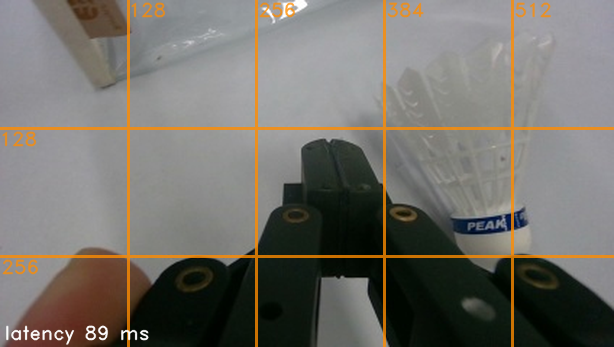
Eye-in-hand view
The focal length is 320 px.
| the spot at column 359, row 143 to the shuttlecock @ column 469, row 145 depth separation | 1 inch |
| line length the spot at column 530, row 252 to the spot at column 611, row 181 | 2 inches |
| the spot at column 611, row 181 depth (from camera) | 6 inches |
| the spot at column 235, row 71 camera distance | 7 inches |
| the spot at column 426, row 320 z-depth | 2 inches |
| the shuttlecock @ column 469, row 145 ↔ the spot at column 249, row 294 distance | 4 inches |
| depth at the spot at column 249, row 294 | 2 inches |
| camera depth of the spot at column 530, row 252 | 5 inches |
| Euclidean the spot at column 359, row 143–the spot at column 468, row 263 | 4 inches |
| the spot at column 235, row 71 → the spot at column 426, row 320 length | 6 inches |
